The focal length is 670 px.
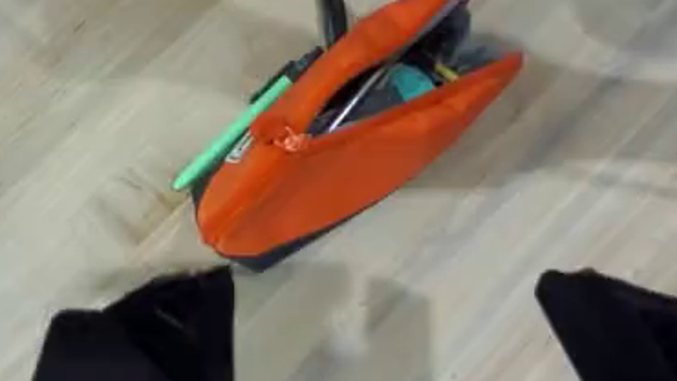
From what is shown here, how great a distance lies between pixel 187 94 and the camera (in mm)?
475

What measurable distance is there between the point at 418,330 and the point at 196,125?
21.3 cm

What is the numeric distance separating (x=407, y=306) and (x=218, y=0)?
260 millimetres

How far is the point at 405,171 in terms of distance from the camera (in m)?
0.44

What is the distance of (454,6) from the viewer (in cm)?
46.1

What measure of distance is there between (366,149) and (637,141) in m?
0.24

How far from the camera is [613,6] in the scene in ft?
1.80

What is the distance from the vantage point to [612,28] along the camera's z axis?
0.54 m

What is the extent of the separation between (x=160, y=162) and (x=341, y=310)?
0.17 meters

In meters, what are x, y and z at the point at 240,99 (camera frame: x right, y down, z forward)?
(-0.071, -0.065, 0.482)

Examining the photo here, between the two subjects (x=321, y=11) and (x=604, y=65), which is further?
(x=604, y=65)

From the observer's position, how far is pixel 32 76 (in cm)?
45.6

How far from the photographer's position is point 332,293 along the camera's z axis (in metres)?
0.47

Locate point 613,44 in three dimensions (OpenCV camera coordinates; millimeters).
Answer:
(201, -107, 542)

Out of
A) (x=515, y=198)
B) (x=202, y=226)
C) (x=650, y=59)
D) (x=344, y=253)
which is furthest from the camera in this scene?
(x=650, y=59)

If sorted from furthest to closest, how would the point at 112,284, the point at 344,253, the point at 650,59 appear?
the point at 650,59 → the point at 344,253 → the point at 112,284

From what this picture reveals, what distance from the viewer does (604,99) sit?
533mm

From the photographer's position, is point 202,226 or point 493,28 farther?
point 493,28

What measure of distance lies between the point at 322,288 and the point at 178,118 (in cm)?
15.9

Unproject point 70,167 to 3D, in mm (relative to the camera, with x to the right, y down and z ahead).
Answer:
(-188, -17, 450)

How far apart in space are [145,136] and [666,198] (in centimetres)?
38.0

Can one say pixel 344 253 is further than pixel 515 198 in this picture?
No

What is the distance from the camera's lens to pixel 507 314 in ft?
1.60
